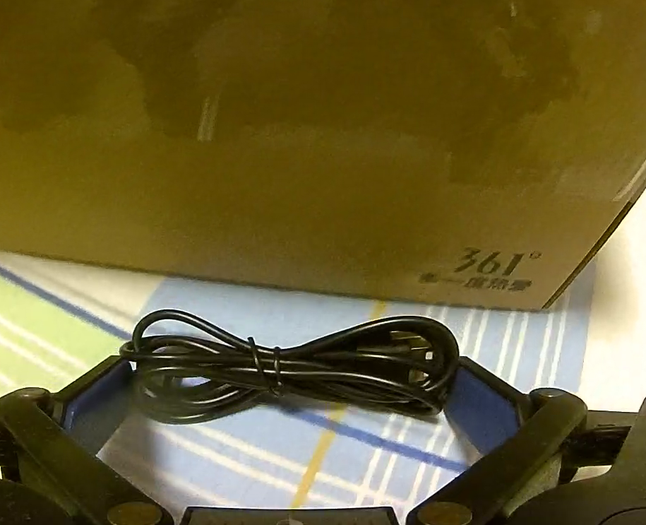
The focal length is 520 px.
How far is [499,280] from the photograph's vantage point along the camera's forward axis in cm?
15.6

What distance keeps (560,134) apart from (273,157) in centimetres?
6.4

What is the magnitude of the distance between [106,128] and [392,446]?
116 mm

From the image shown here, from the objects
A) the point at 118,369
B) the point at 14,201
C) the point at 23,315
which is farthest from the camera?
the point at 23,315

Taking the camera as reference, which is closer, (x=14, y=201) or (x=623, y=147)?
(x=623, y=147)

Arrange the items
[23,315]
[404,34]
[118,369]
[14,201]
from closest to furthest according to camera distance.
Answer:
1. [404,34]
2. [118,369]
3. [14,201]
4. [23,315]

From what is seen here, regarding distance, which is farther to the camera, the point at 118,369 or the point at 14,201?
the point at 14,201

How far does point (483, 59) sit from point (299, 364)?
8.5 cm

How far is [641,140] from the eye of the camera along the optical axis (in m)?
0.101

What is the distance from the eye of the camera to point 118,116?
4.19 inches

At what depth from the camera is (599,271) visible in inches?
7.35

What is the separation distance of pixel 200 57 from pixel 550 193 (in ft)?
0.281

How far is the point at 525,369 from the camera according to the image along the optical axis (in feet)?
0.538

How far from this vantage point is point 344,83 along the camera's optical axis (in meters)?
0.097

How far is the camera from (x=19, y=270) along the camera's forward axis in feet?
0.551

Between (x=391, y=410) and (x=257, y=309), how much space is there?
0.174ft

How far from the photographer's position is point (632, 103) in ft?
0.304

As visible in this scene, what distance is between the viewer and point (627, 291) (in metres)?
0.183

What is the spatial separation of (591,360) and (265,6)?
155 mm

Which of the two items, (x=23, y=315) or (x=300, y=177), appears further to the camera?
(x=23, y=315)

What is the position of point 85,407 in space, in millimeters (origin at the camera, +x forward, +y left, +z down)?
(97, 48, 30)

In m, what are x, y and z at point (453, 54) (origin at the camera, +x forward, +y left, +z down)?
(0.089, -0.024, -0.037)

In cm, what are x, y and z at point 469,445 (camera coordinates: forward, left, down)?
(14.9, -4.5, 5.5)
